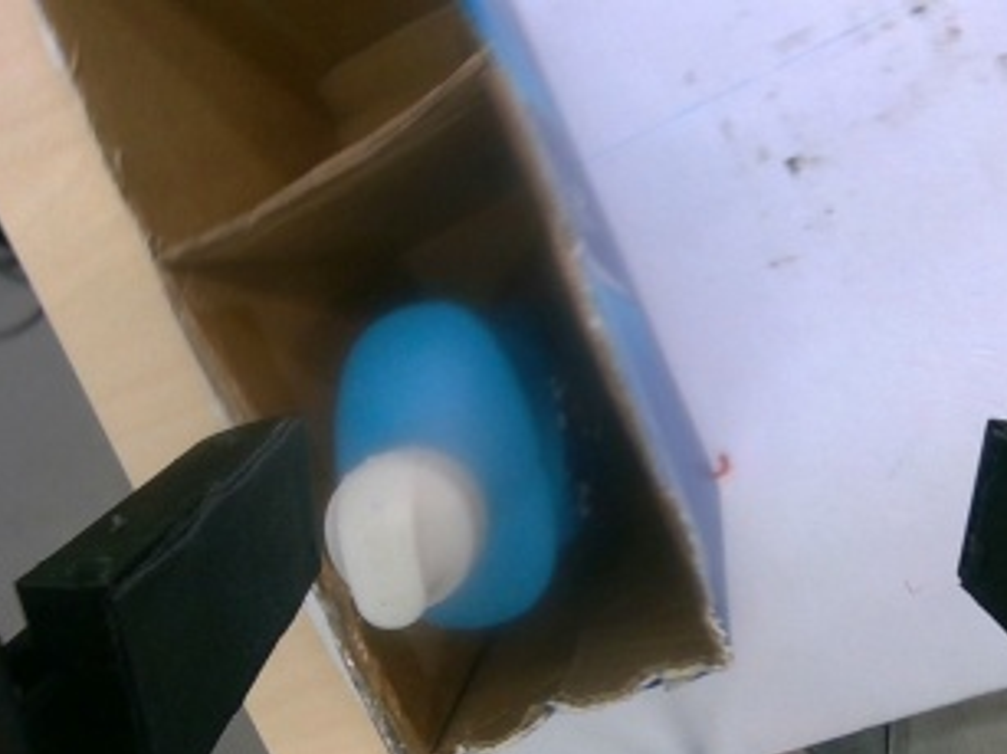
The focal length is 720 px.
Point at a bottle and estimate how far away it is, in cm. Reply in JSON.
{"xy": [451, 516], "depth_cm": 14.3}
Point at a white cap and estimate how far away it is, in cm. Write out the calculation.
Position in the image: (408, 509)
Opposite edges: (372, 456), (443, 597)
Span in the image = sqrt((443 - 372)^2 + (597 - 456)^2) = 158 px
Physical span: about 3.2 cm
Depth = focal length * physical span / span in the image = 720 * 3.2 / 158 = 14.6 cm
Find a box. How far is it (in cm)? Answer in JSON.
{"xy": [339, 165], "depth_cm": 15.7}
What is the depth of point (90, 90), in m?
0.179
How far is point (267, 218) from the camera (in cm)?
16.6
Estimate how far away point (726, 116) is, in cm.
30.5
